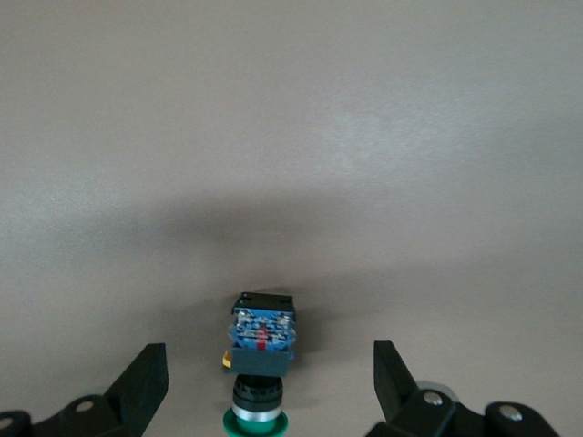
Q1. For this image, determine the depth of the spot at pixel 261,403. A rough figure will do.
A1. ~20 centimetres

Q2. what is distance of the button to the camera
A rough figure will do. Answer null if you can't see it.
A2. ~20 centimetres

